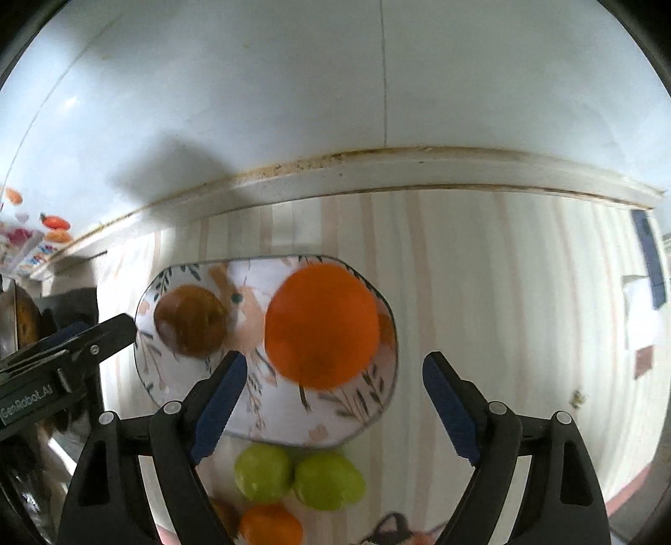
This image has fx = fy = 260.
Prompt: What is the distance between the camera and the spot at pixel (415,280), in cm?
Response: Approx. 20.9 cm

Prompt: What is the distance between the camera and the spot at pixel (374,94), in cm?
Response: Approx. 12.9 cm

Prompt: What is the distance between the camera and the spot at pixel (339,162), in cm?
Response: Approx. 19.5 cm

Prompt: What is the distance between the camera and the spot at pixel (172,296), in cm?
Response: Approx. 16.9 cm

